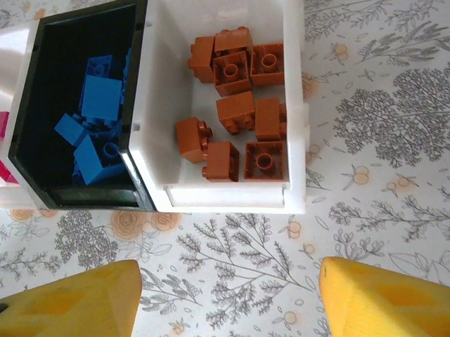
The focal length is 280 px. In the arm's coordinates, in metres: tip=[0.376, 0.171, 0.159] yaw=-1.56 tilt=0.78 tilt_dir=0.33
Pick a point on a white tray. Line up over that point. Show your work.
White tray: pixel (232, 197)
Where the gripper would land: (282, 259)
Offset right in the picture ≈ -0.029 m
Offset up in the picture ≈ 0.045 m
Picture right, in the arm's axes = (cos(yaw), sin(yaw)) = (cos(-1.56), sin(-1.56)) = (0.011, -1.000)
Picture up, in the arm's axes = (-sin(yaw), cos(yaw)) = (1.000, 0.011)
Move = offset right * picture right + offset up * picture up = -0.029 * (0.011, -1.000) + 0.045 * (1.000, 0.011) = (0.045, 0.029) m
New position = tip + move = (0.376, 0.171) + (0.045, 0.029) = (0.421, 0.200) m
Distance to move = sqrt(0.045^2 + 0.029^2) = 0.054 m
Lined up before moving (within 0.02 m)? 0.054 >= 0.02, so no
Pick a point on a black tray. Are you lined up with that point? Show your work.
Black tray: pixel (27, 144)
Where the gripper would land: (282, 259)
Offset right in the picture ≈ -0.202 m
Offset up in the picture ≈ 0.099 m
Picture right, in the arm's axes = (cos(yaw), sin(yaw)) = (cos(-1.56), sin(-1.56)) = (0.011, -1.000)
Picture up, in the arm's axes = (-sin(yaw), cos(yaw)) = (1.000, 0.011)
Move = offset right * picture right + offset up * picture up = -0.202 * (0.011, -1.000) + 0.099 * (1.000, 0.011) = (0.097, 0.203) m
New position = tip + move = (0.376, 0.171) + (0.097, 0.203) = (0.473, 0.374) m
Distance to move = sqrt(0.097^2 + 0.203^2) = 0.225 m
Lined up (within 0.02 m)? 0.225 >= 0.02, so no
